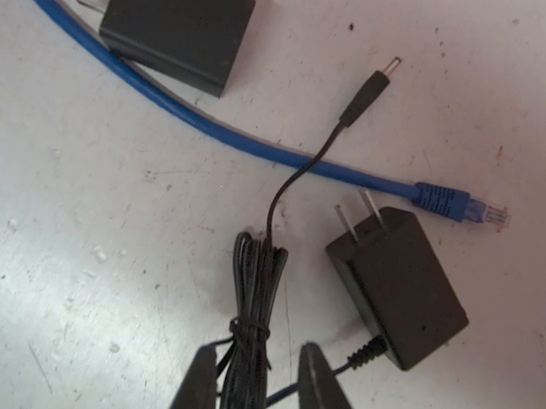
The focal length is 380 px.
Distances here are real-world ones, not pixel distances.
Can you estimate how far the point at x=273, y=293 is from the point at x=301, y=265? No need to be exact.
Roughly 2 cm in a straight line.
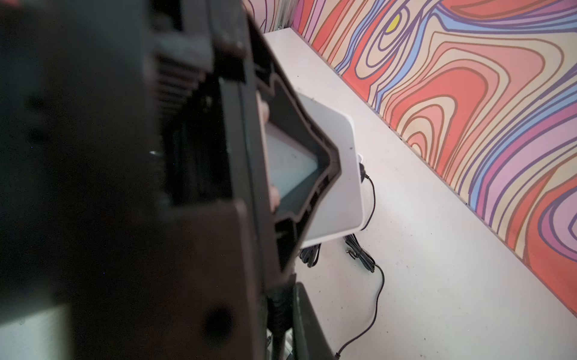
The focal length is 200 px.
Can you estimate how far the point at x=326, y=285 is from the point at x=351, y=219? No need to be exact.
Roughly 21 cm in a straight line.
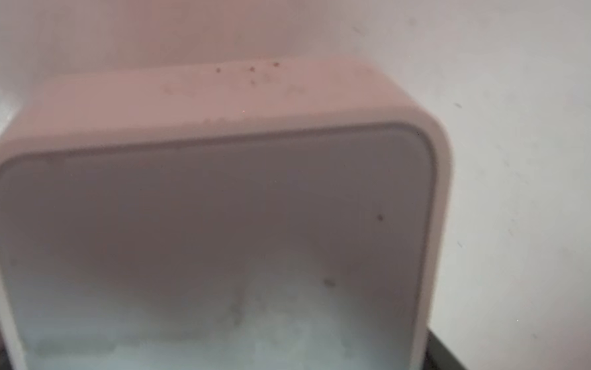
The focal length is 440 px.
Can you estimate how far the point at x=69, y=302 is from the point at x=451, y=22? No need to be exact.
Roughly 12 cm in a straight line.
